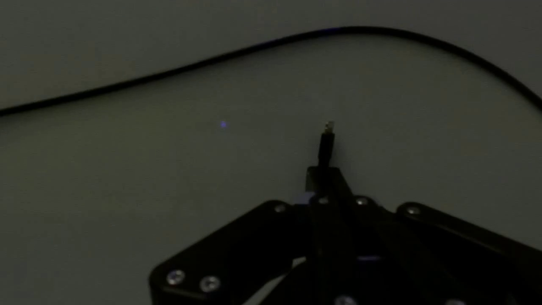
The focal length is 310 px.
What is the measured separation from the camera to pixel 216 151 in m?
0.179

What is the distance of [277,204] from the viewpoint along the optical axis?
12.1 centimetres

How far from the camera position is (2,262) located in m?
0.180

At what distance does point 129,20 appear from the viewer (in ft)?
0.558

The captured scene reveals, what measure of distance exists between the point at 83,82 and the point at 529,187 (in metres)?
0.266

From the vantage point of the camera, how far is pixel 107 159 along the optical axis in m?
0.177

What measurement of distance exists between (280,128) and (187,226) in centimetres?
7.9

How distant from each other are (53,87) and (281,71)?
127 millimetres

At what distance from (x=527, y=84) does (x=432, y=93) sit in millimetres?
56

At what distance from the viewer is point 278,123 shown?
0.587 feet

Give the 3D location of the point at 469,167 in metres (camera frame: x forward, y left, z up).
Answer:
(0.185, -0.117, -0.008)

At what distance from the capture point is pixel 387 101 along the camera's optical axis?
0.180 meters

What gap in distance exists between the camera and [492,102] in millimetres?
182

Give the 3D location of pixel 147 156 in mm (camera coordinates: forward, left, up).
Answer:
(178, 71, -1)

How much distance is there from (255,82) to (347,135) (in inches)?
2.42

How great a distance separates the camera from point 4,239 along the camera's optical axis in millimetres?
179

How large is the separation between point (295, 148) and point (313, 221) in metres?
0.078

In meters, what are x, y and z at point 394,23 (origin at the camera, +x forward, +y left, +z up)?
(0.176, -0.069, 0.074)
